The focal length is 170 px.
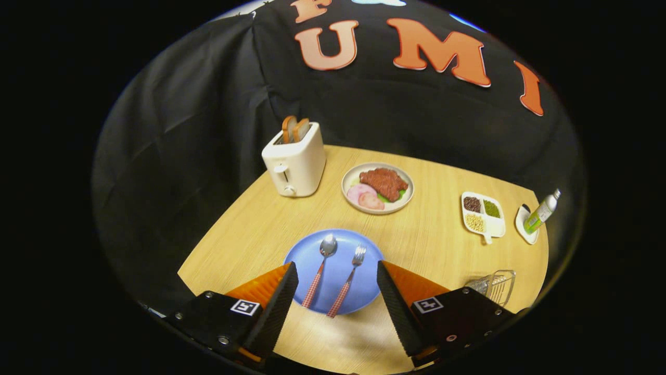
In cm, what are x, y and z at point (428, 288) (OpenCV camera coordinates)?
(6.1, 7.2, 8.5)

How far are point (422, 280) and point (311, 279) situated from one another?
0.833 ft

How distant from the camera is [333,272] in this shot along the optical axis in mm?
302

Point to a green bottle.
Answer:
(541, 212)

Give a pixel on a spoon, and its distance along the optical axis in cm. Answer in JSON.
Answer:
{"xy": [321, 269], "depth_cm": 30.3}

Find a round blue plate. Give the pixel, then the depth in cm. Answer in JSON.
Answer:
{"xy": [359, 294], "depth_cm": 25.8}

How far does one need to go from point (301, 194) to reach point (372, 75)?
53.2 cm

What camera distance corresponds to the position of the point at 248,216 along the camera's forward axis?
448 mm

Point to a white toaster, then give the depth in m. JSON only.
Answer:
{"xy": [295, 162], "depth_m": 0.395}

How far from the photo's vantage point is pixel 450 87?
0.350 meters

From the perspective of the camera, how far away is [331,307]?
0.242 metres

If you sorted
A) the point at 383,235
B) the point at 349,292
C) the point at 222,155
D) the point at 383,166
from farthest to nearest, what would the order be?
1. the point at 222,155
2. the point at 383,166
3. the point at 383,235
4. the point at 349,292

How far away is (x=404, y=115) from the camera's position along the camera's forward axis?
0.531 metres

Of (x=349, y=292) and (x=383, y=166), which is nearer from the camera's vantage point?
(x=349, y=292)

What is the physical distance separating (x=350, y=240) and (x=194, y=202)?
0.788 meters

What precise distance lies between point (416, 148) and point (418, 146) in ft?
0.034

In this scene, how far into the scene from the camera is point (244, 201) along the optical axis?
49.7 cm

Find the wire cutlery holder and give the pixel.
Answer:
(497, 285)

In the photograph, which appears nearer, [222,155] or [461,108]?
[461,108]

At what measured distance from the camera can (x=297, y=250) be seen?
1.111 ft

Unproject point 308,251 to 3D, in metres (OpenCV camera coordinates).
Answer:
(-0.062, 0.139, 0.342)

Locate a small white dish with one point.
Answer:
[519,222]

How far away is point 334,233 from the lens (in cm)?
36.6
